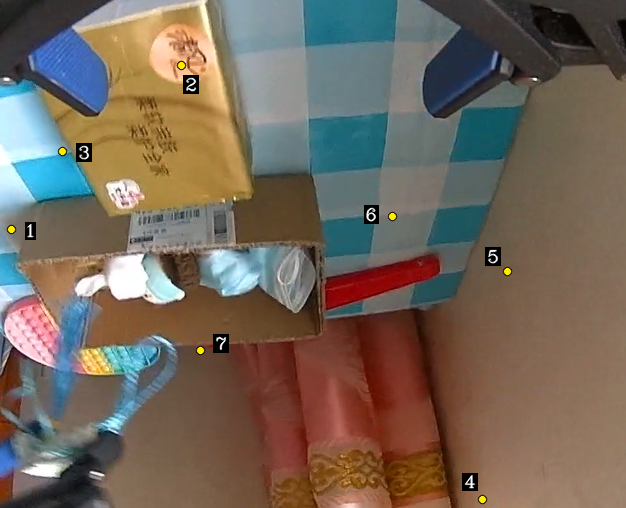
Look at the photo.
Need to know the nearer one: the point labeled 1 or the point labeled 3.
the point labeled 3
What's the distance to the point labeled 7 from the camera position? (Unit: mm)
1245 mm
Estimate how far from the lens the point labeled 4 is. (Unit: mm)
480 mm
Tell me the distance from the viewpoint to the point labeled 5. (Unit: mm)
410 mm
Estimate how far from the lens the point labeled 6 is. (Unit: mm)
420 mm
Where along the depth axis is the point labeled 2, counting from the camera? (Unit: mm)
203 mm
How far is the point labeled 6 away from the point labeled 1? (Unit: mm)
338 mm
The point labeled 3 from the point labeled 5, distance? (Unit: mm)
376 mm
